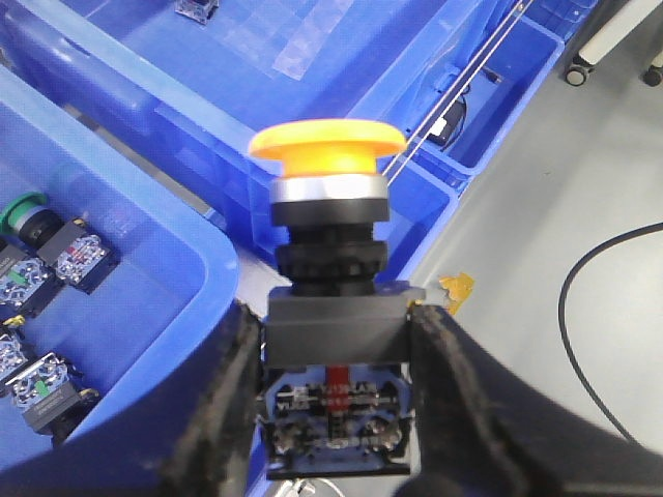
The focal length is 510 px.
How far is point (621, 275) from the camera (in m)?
1.20
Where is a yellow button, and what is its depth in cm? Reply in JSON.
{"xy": [318, 147], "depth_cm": 11.5}
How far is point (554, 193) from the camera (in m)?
1.28
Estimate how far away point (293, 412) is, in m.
0.12
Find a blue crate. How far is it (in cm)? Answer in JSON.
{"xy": [143, 337], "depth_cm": 36.7}
